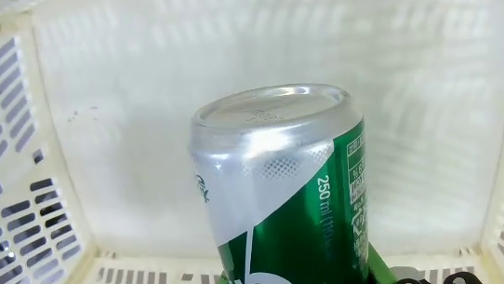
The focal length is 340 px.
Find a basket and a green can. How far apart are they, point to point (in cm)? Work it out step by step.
Basket: at (450, 39), depth: about 18.7 cm
Green can: at (278, 151), depth: about 8.1 cm
Offset across the image: about 13.5 cm
Depth offset = 18.7 - 8.1 = 10.6 cm
Distance = sqrt(offset across the image^2 + depth offset^2) = sqrt(13.5^2 + 10.6^2) = 17.2 cm
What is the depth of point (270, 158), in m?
0.082
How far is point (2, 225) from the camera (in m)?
0.180
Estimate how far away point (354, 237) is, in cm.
9.9
